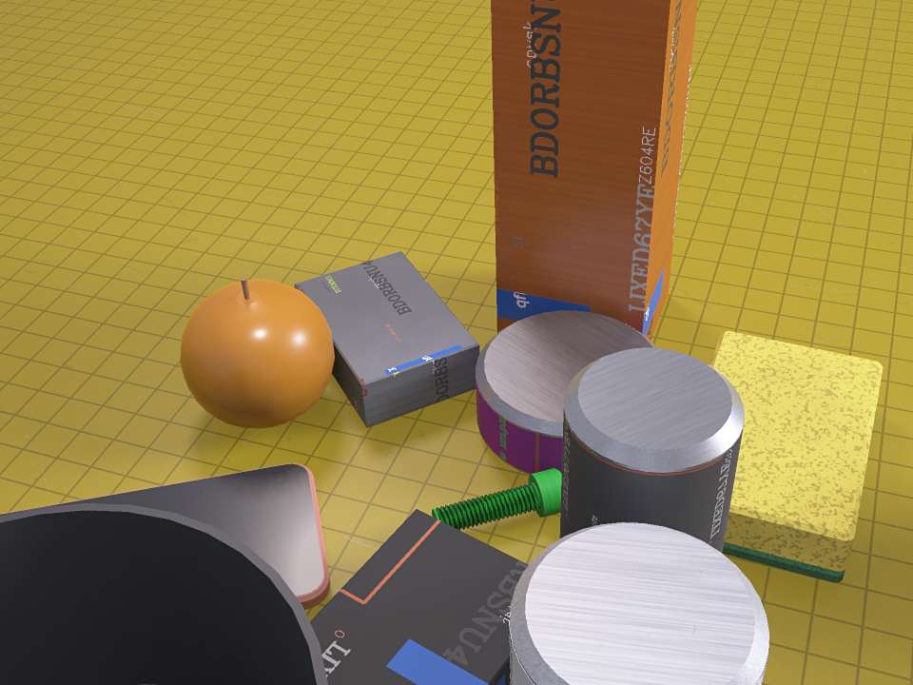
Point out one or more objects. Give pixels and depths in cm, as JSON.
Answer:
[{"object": "sponge", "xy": [798, 452], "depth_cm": 46.0}, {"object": "bolt", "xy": [507, 502], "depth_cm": 46.5}]

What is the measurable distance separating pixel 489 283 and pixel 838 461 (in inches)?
8.60

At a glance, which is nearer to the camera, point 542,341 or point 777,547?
point 777,547

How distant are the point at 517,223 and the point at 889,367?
0.634 feet

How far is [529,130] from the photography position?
485 millimetres

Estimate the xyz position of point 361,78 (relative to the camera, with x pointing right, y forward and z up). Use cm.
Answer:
(-6.8, 80.4, 18.9)

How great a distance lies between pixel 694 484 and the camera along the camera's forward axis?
0.319 m

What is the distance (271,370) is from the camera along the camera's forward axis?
48.4cm

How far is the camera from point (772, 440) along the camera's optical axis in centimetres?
46.5

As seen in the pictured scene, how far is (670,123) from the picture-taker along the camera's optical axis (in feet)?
1.599

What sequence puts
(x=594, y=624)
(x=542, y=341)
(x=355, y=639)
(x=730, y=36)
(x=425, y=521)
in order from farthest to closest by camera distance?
(x=730, y=36) > (x=542, y=341) > (x=425, y=521) > (x=355, y=639) > (x=594, y=624)

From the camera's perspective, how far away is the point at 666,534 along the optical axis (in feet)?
1.004

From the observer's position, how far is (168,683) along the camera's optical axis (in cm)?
41.2

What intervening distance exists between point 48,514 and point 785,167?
0.493 meters

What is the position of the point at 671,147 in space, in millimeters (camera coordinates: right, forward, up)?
(97, 504, 87)

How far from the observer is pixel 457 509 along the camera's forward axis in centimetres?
46.0

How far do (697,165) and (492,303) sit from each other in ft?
0.615

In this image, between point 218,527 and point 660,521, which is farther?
point 218,527
